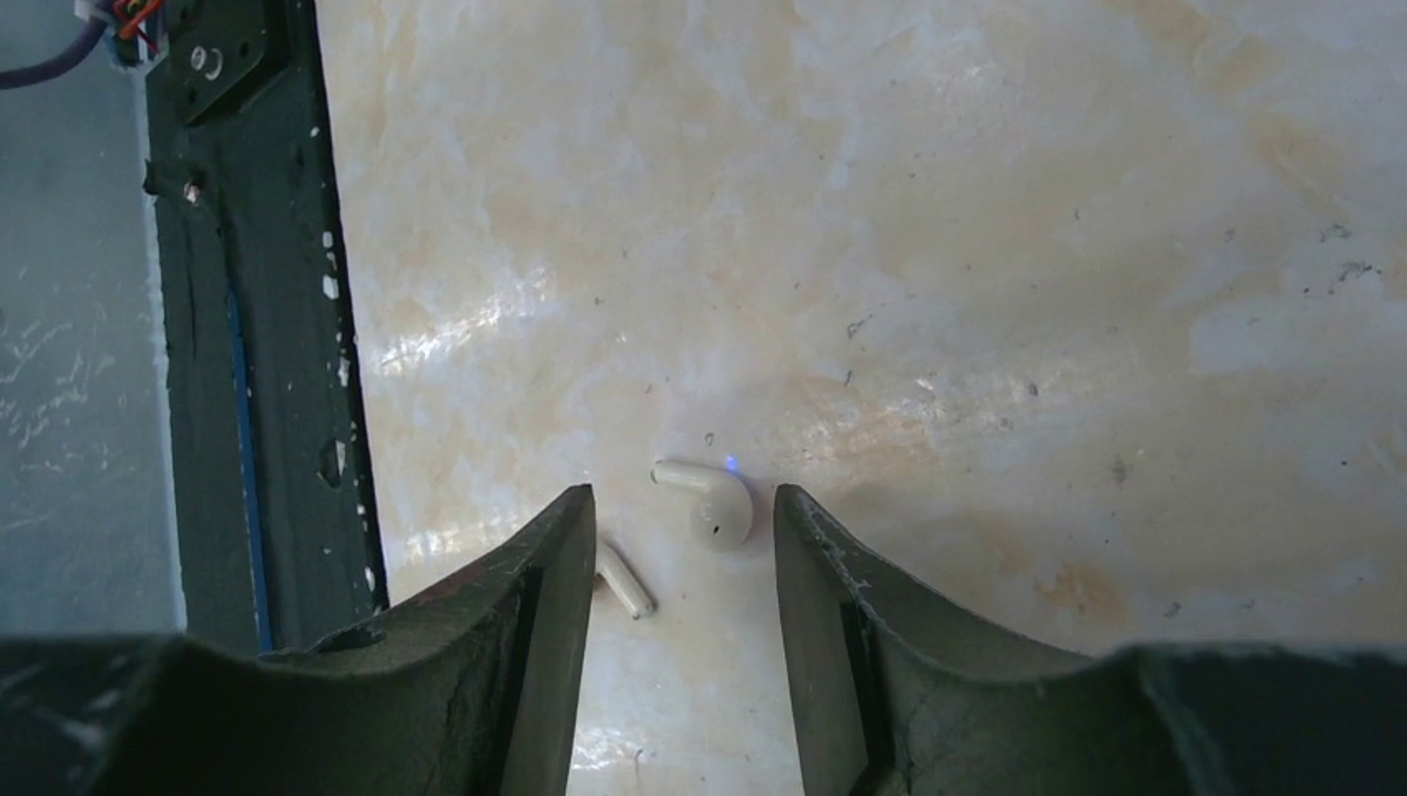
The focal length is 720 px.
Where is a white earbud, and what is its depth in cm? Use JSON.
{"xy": [720, 518], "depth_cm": 17.7}
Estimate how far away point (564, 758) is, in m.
0.107
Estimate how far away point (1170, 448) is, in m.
0.134
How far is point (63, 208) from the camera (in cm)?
37.6
